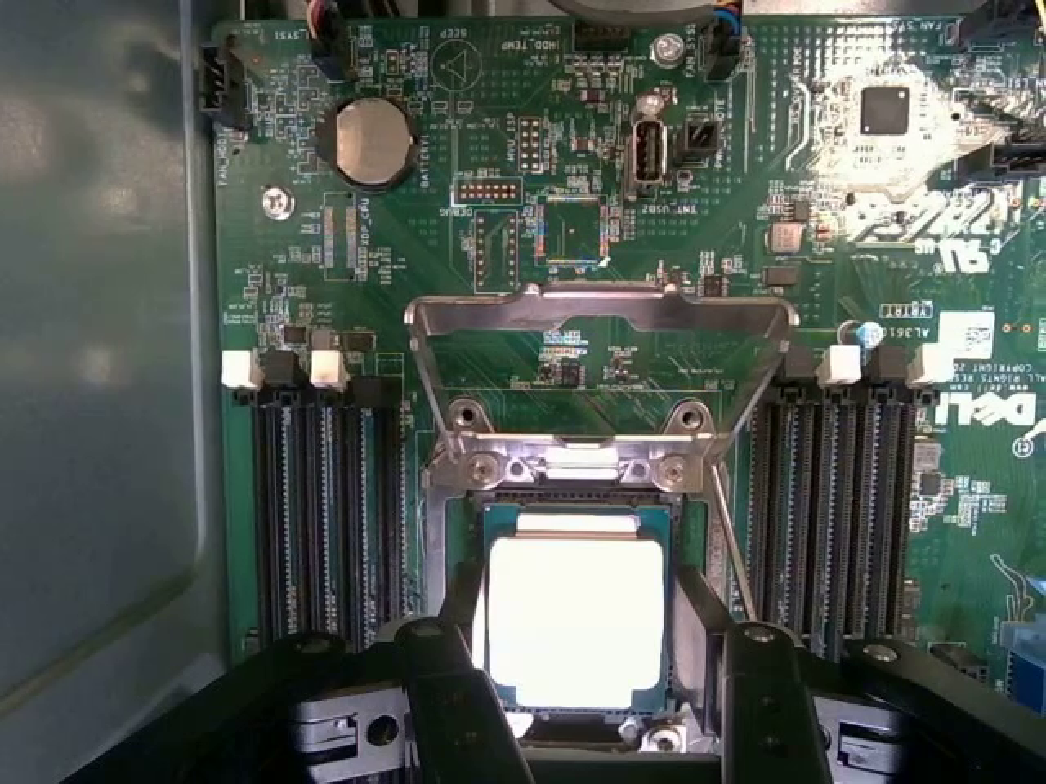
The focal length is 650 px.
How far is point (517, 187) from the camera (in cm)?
15.5
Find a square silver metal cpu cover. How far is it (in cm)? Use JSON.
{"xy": [576, 583], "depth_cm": 14.3}
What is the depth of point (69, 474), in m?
0.115
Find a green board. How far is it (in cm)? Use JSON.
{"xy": [917, 253], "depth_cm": 15.3}
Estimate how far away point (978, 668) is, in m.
0.160
